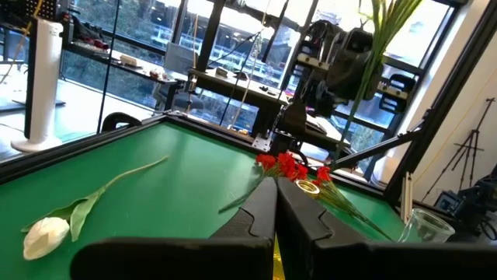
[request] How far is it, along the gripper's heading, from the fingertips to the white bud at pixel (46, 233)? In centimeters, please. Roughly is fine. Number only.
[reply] 10
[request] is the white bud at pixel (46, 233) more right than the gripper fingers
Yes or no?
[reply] No.
